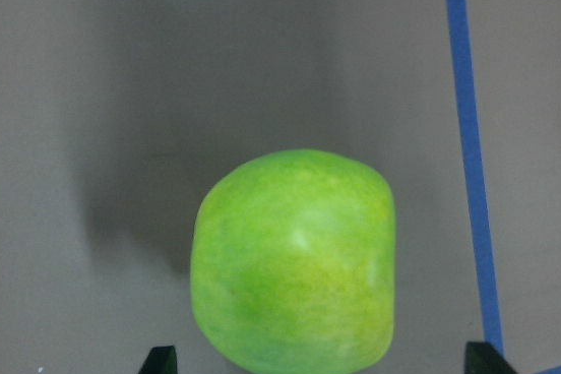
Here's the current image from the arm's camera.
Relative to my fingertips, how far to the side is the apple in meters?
Left by 0.008 metres.
